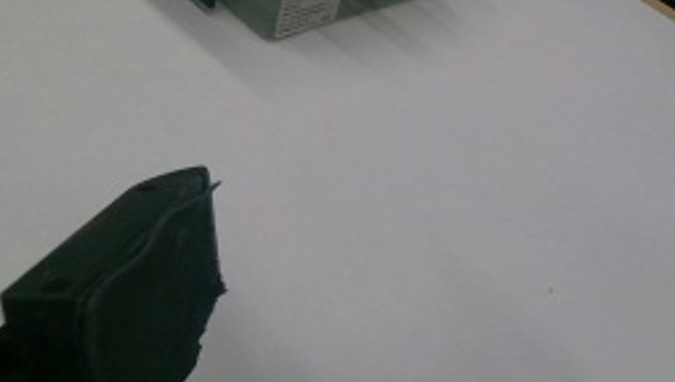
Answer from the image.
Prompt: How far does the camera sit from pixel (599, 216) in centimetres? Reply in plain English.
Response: Approximately 20.8 cm.

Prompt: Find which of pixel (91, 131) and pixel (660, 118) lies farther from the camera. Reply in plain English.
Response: I think pixel (660, 118).

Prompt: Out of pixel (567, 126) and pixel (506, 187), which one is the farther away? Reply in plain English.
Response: That's pixel (567, 126).

